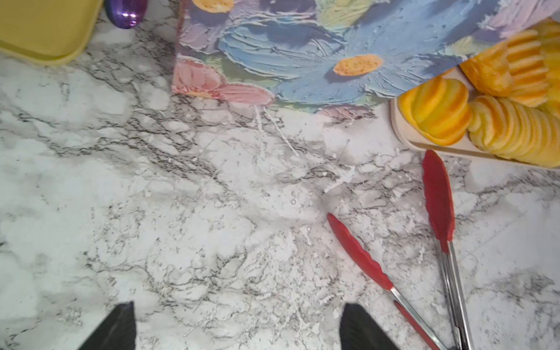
Could you estimate how far the surface at (x=64, y=259) is from the camera?
a. 0.132 meters
b. 0.262 meters
c. 0.034 meters
d. 0.067 meters
b.
Tell me whether the surface at (x=121, y=343) is closer to the camera than the surface at (x=260, y=291).
a. Yes
b. No
a.
Does the surface at (x=259, y=257) lie beyond 0.18 meters of the camera?
a. Yes
b. No
a.
Straight-line distance, the surface at (x=101, y=308) to the surface at (x=121, y=343)?
a. 0.228 meters
b. 0.413 meters
c. 0.070 meters
d. 0.126 meters
a.
what depth is the surface at (x=101, y=308) at
a. 0.137 meters
b. 0.272 meters
b.
Is it the surface at (x=4, y=228) or the surface at (x=461, y=236) that's farther from the camera?
a. the surface at (x=4, y=228)
b. the surface at (x=461, y=236)
b.
Judging from the image, how far is the surface at (x=260, y=291) from the surface at (x=64, y=259)?
a. 0.060 meters
b. 0.307 meters
c. 0.178 meters
d. 0.104 meters
c.
